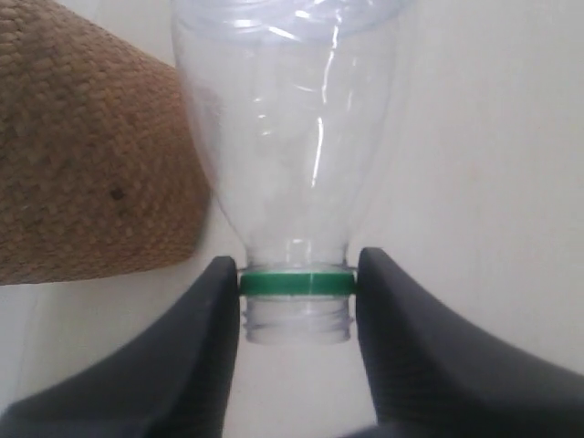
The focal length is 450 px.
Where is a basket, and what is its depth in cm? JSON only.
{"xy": [87, 155], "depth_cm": 27.6}
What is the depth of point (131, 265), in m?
0.354
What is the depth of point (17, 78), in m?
0.228
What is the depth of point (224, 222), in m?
0.389
